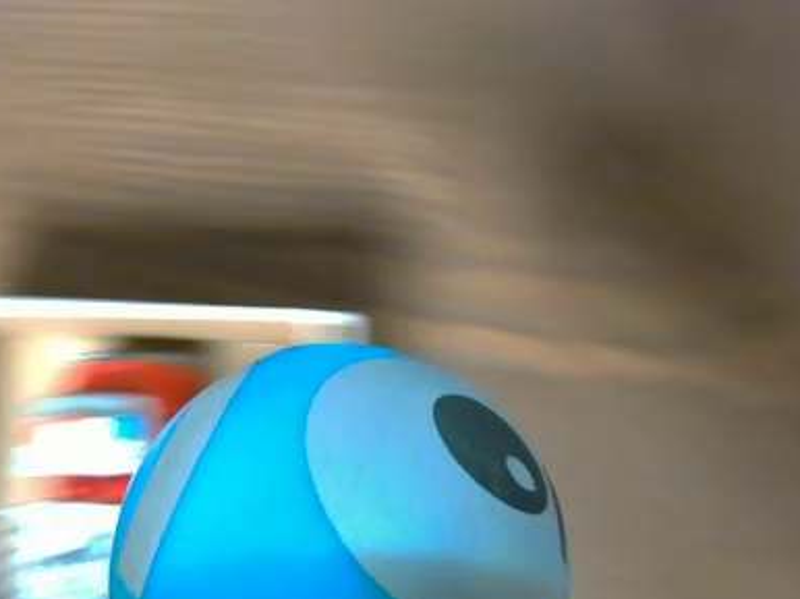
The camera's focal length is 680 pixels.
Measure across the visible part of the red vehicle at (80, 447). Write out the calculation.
Physical span ≈ 7.1 cm
Opposite edges: (44, 498), (148, 353)
Span in pixels = √((148 - 44)² + (498 - 353)²) = 178 px
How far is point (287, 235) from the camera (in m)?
0.309
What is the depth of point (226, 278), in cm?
31.1
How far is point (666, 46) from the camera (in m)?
0.295
